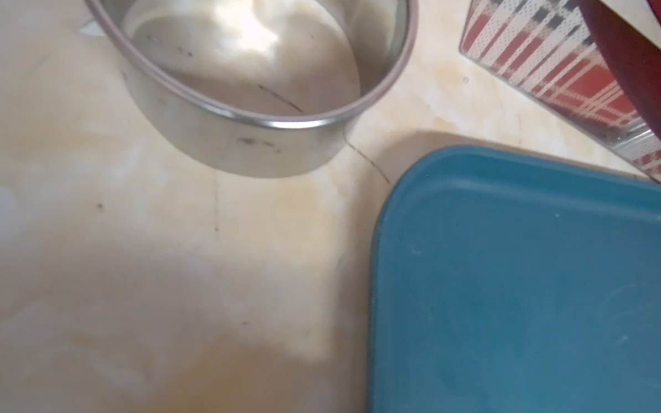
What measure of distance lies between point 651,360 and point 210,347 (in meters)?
0.153

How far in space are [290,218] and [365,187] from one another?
0.025 meters

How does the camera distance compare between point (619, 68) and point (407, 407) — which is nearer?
point (407, 407)

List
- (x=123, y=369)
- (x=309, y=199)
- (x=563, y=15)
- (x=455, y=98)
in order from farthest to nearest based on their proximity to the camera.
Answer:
1. (x=563, y=15)
2. (x=455, y=98)
3. (x=309, y=199)
4. (x=123, y=369)

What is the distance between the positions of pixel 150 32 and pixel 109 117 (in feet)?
0.084

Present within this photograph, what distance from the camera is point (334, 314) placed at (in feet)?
0.341

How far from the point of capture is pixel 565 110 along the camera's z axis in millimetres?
152

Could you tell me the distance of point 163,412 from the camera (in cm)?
8.8

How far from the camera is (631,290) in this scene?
13.0 centimetres

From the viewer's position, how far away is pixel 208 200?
10.4 centimetres

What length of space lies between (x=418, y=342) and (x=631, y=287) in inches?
3.69

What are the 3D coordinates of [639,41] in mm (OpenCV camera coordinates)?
(155, -77, 180)

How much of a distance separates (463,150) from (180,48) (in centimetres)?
8.8

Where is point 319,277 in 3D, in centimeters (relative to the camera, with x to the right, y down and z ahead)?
(-0.3, 1.9, 10.6)

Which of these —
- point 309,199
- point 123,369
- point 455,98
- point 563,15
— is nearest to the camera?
point 123,369

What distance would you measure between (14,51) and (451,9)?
0.136 m

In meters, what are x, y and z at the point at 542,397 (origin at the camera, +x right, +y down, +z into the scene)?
(0.068, 0.057, 0.108)

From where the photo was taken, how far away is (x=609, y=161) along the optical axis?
153 mm

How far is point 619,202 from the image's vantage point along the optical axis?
139 millimetres

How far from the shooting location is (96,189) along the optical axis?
0.097m

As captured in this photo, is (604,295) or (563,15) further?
(563,15)

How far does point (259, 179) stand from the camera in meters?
0.109
